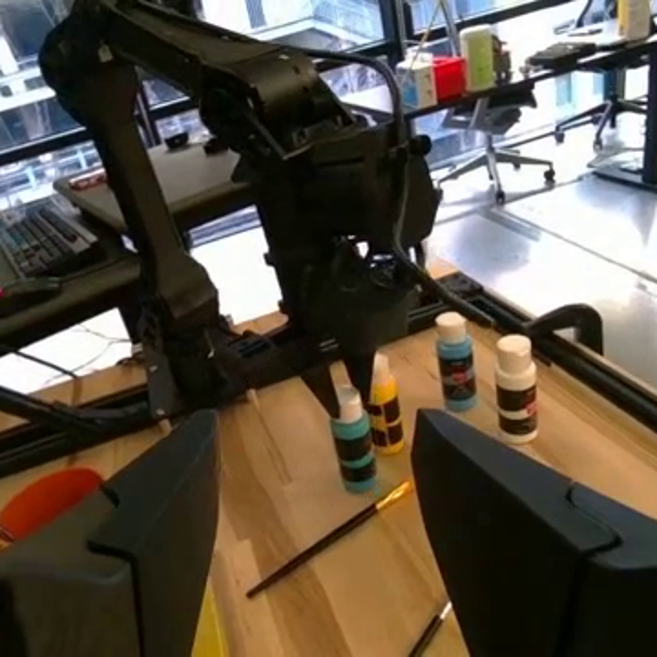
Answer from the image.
forward reach from fingertips to the white bottle at pixel (515, 347) (mm): 369
lateral correction for the white bottle at pixel (515, 347): right
